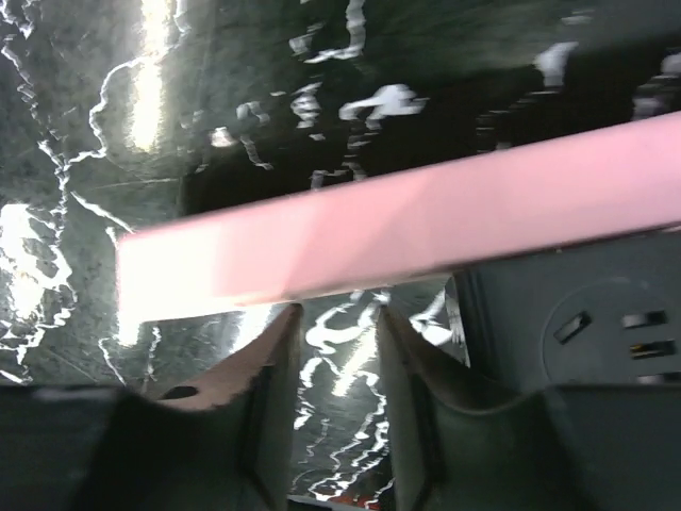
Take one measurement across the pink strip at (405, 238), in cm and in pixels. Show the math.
Actual size ~ 2.9 cm
Edges: (392, 174), (413, 274)
Size in pixels = sqrt((413 - 392)**2 + (274 - 174)**2) = 102 px
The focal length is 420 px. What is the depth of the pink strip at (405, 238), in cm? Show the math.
Depth = focal length * actual size / size in pixels = 420 * 2.9 / 102 = 11.9 cm
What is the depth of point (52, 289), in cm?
18.2
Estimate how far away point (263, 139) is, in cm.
13.6
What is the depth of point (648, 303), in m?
0.096
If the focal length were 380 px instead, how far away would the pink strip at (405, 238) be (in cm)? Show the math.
Depth = focal length * actual size / size in pixels = 380 * 2.9 / 102 = 10.8 cm
